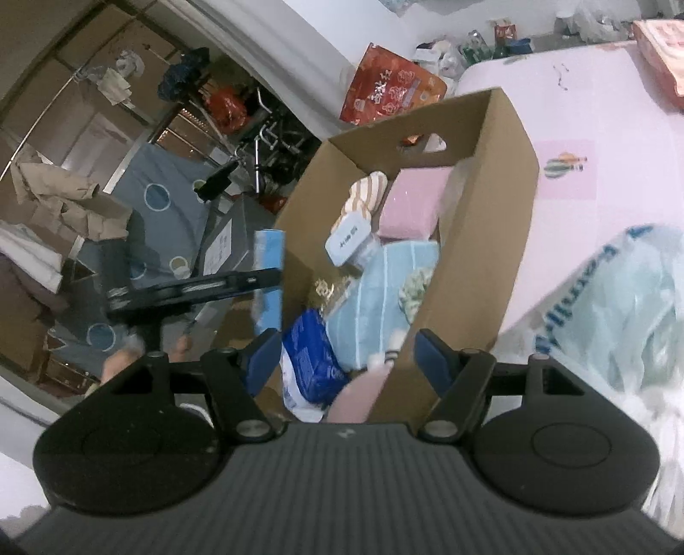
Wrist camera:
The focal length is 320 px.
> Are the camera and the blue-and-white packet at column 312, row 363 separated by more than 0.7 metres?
No.
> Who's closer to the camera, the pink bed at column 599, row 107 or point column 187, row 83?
The pink bed at column 599, row 107, I think.
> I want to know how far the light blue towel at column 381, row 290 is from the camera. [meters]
About 0.382 metres.
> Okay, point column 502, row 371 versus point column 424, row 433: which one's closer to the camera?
I'd say point column 424, row 433.
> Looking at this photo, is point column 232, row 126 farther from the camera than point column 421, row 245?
Yes.
